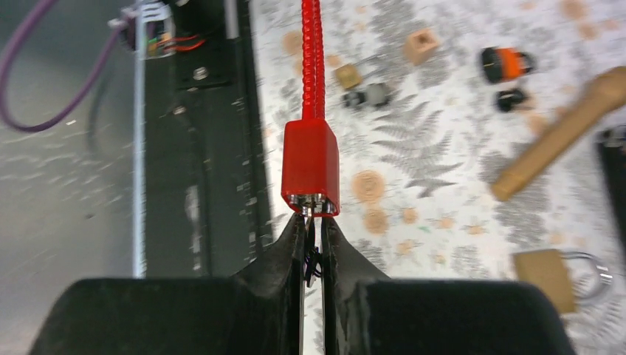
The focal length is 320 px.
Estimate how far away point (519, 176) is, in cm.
35.8
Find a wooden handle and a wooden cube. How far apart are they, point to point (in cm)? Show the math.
Wooden handle: pixel (603, 99), depth ≈ 37.5 cm
Wooden cube: pixel (420, 46), depth ≈ 39.8 cm
Difference across the image ≈ 22.2 cm
Depth difference = 39.8 − 37.5 = 2.3 cm
Total distance = √(difference across the image² + depth difference²) = √(22.2² + 2.3²) = 22.3 cm
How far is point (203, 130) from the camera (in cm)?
38.4
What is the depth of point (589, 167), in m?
0.392
